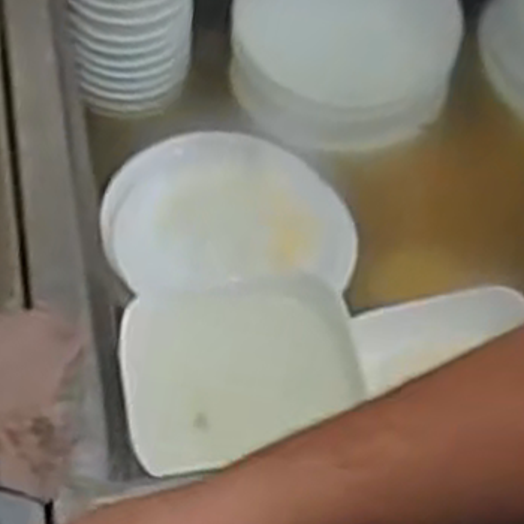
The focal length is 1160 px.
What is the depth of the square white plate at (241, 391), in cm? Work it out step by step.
Edge pixels: (121, 393), (356, 358)
Actual size ≈ 15.5 cm
Apparent size = sqrt((356 - 121)^2 + (393 - 358)^2) = 238 px
Depth = focal length * actual size / apparent size = 1160 * 15.5 / 238 = 75.5 cm
